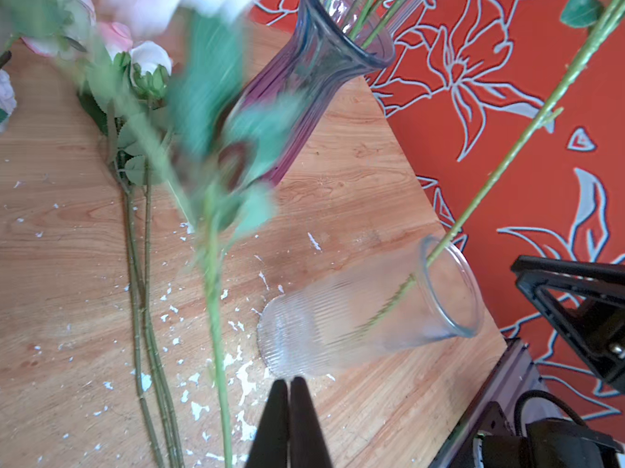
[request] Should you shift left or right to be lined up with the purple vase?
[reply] right
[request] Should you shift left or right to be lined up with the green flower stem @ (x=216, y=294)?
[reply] left
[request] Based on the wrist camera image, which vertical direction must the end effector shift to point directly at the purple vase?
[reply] up
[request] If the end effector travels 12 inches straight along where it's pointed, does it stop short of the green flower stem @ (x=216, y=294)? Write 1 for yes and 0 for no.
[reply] 0
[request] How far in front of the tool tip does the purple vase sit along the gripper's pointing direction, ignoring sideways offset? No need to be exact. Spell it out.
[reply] nine inches
